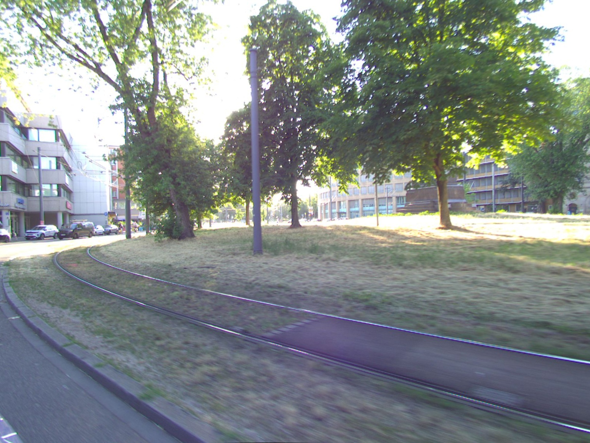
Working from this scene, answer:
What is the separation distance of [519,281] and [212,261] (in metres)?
7.97

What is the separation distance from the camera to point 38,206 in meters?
50.6

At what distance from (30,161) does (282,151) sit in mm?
50429

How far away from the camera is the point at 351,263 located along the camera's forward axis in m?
9.14

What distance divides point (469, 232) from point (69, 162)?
66.4 metres

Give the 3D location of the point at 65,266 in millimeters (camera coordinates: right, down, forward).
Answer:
(-8834, 1686, 13599)

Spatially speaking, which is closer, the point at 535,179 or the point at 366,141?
the point at 366,141

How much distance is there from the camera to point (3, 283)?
30.4 ft

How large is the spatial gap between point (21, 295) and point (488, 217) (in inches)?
1132

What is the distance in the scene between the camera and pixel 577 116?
523 inches

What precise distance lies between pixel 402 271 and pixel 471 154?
10798 mm

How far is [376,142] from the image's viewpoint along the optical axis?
48.3 feet

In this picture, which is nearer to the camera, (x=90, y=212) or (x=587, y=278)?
(x=587, y=278)

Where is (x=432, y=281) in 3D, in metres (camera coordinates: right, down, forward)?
(2.53, 1.07, 6.99)

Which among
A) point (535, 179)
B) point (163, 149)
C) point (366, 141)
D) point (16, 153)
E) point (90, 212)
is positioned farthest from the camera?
point (90, 212)

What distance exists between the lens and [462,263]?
26.9 feet

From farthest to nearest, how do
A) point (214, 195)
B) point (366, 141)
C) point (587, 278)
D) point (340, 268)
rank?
point (214, 195) → point (366, 141) → point (340, 268) → point (587, 278)

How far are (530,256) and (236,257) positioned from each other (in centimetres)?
810

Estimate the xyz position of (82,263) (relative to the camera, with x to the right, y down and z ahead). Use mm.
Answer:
(-8522, 1621, 14210)

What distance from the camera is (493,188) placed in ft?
254

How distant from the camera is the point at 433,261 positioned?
864 centimetres

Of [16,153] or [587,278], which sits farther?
[16,153]

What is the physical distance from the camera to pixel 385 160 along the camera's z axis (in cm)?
1413
